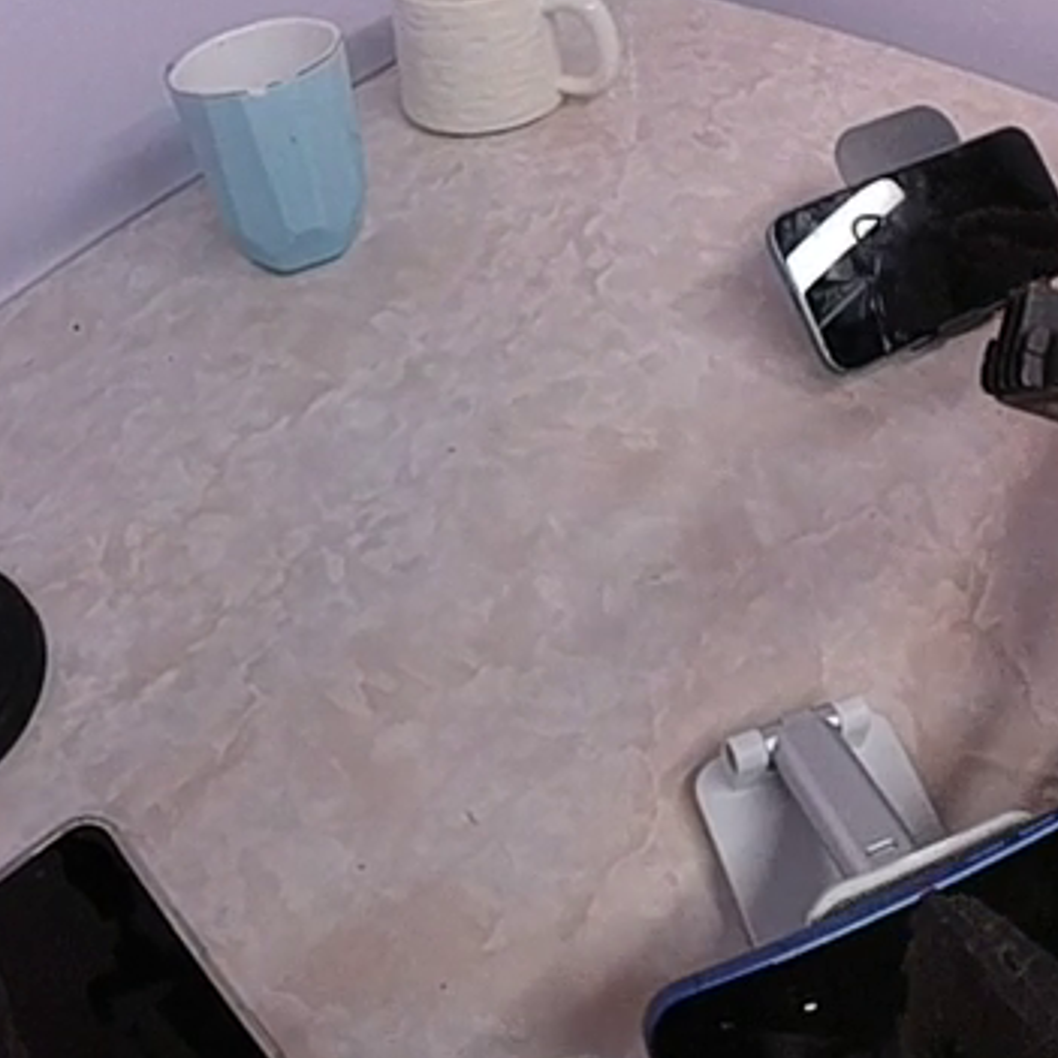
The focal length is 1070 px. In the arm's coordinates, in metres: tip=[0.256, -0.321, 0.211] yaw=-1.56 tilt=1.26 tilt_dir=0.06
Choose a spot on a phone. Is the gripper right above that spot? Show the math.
Phone: at (773, 1047)
Spot straight below the gripper: below the image
Error right in the image ≈ 0.048 m
Error up in the image ≈ 0.019 m
Image right, in the arm's axes = (cos(yaw), sin(yaw)) = (cos(-1.56), sin(-1.56)) = (0.011, -1.000)
Image up, in the arm's axes = (-sin(yaw), cos(yaw)) = (1.000, 0.011)
Move = error right × image right + error up × image up = 0.048 × (0.011, -1.000) + 0.019 × (1.000, 0.011) = (0.020, -0.048) m
New position = tip + move = (0.256, -0.321) + (0.020, -0.048) = (0.276, -0.369) m
Distance to move = √(0.020² + (-0.048)²) = 0.052 m
Lined up (within 0.02 m)? 0.052 ≥ 0.02, so no
